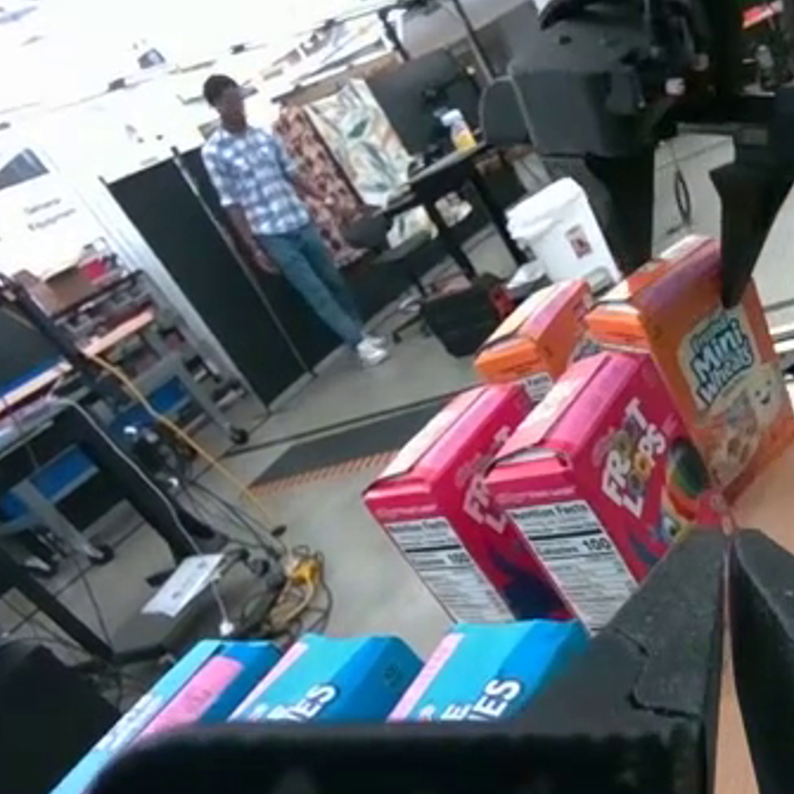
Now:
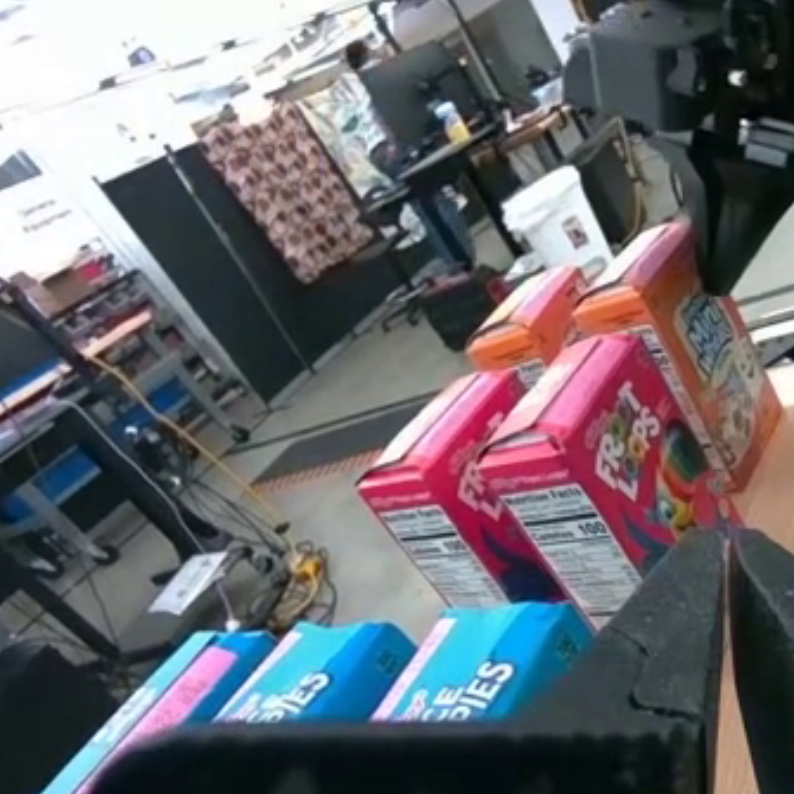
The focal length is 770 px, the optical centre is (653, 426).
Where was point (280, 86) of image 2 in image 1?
[288, 91]
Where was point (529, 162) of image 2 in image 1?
[535, 171]
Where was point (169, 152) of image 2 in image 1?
[176, 154]
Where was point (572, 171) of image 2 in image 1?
[573, 182]
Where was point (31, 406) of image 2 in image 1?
[31, 404]
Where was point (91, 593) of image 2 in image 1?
[85, 593]
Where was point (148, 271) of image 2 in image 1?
[151, 271]
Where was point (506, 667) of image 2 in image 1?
[513, 684]
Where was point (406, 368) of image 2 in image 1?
[407, 373]
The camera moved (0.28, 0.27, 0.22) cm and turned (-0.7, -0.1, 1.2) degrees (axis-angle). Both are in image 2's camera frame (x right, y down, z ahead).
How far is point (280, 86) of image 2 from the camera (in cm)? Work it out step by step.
Match in image 1: (288, 91)
Lens distortion: small
Corrected for the turn = (288, 91) rotated by (0.7, 0.1, -1.2) degrees = (281, 88)
Shift in y = 88 - 86 = 2 px, too small to triangulate
Estimated depth ≈ 507.3 cm
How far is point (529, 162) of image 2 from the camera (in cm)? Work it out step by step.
Match in image 1: (535, 171)
Lens distortion: small
Corrected for the turn = (535, 171) rotated by (0.7, 0.1, -1.2) degrees = (530, 163)
Shift in x = 530 - 529 = 1 px, too small to triangulate
Estimated depth ≈ 477.7 cm
